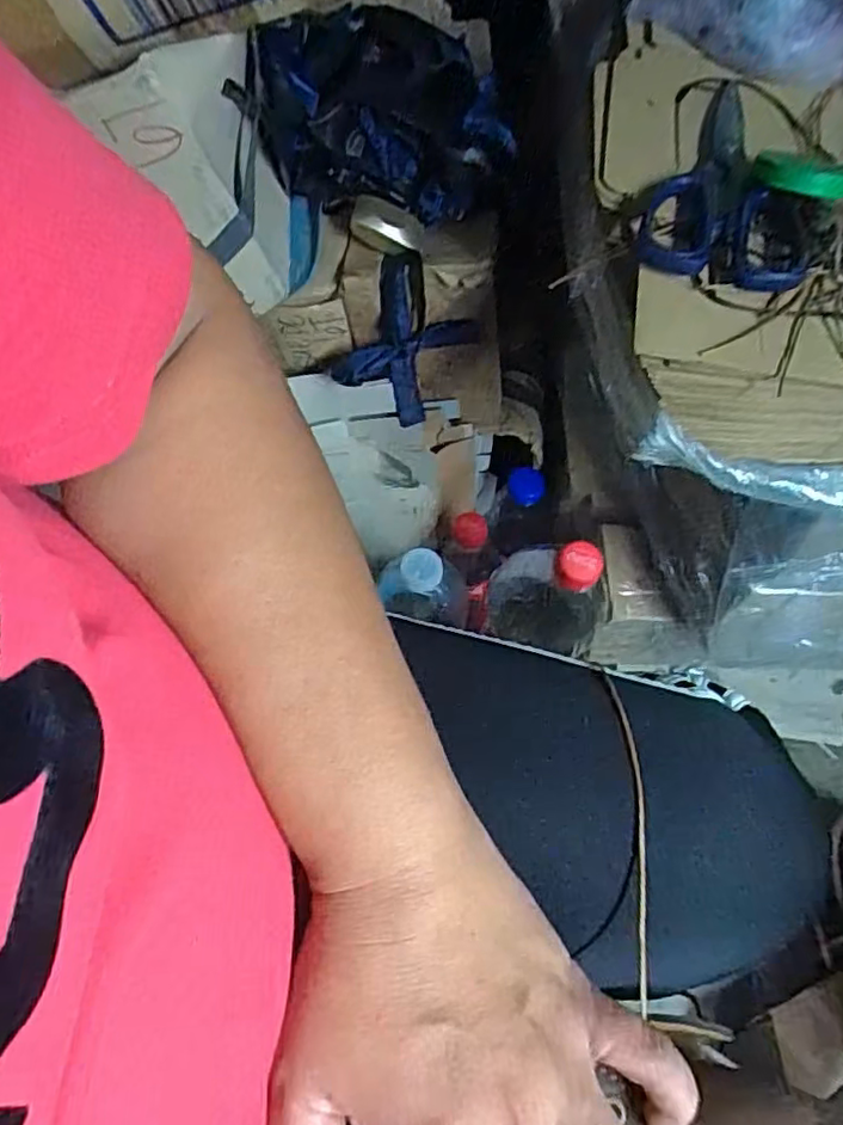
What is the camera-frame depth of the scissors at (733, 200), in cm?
40.1
